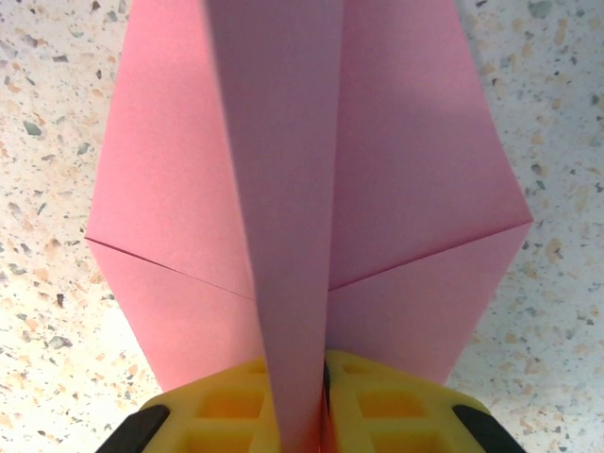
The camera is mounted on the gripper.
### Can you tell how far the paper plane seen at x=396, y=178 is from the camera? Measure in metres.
0.081 m from the camera.

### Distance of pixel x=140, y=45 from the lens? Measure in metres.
0.080 m or so.

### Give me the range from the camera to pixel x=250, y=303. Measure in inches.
Depth: 3.5 in.

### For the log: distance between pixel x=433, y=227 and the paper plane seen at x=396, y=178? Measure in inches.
0.6 in

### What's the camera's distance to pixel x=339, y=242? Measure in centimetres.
About 8.4 cm.

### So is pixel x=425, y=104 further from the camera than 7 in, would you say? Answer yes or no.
No

